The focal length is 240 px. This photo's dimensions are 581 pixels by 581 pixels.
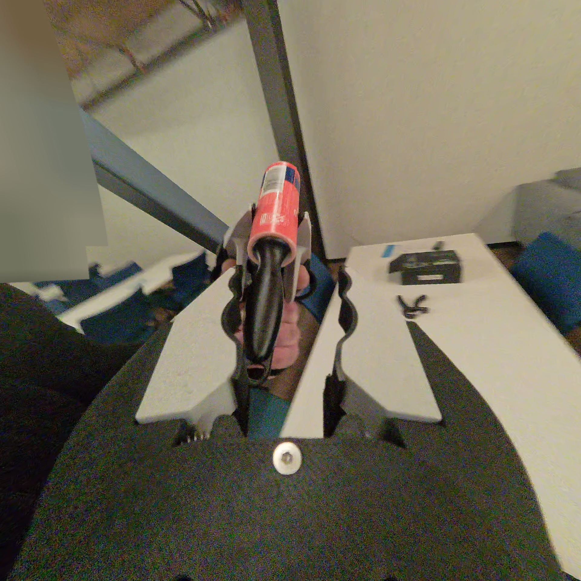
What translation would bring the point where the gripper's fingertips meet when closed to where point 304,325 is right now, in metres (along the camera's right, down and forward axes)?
(0.137, 0.346, 2.178)

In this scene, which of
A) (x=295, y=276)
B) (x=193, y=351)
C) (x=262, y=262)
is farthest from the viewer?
(x=295, y=276)

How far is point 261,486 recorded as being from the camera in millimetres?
45

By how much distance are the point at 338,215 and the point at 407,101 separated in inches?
49.20

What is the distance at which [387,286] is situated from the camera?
4.017ft

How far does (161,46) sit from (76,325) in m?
3.29

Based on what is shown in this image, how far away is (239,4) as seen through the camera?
7.625ft

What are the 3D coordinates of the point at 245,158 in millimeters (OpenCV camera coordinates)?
(-579, -1709, 3162)

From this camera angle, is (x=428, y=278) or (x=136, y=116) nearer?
(x=428, y=278)

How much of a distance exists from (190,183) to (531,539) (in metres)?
4.22

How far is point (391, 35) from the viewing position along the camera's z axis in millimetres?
2136

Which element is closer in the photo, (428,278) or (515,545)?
(515,545)

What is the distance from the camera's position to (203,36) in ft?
8.71

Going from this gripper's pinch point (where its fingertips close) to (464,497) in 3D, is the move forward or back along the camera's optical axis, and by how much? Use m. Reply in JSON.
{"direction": "back", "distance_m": 0.108}

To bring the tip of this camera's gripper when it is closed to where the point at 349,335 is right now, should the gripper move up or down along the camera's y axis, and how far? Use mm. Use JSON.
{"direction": "down", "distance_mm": 32}

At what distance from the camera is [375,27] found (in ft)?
7.04

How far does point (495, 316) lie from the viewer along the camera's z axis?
86.9cm

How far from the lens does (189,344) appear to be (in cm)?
8.0

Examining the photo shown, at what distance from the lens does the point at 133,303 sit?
1815 mm

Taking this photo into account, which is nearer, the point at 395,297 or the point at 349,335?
the point at 349,335

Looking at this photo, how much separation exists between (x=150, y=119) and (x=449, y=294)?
4.21 meters

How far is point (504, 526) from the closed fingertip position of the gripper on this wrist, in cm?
12.9

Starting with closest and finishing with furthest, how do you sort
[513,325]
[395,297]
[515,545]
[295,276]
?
[515,545] < [295,276] < [513,325] < [395,297]

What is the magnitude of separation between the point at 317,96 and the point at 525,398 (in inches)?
118.74

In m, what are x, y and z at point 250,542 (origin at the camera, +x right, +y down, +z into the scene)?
(-0.007, 0.041, 0.039)

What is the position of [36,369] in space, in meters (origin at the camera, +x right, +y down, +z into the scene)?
(-0.265, 0.082, 0.254)

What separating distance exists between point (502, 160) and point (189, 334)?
10.519 ft
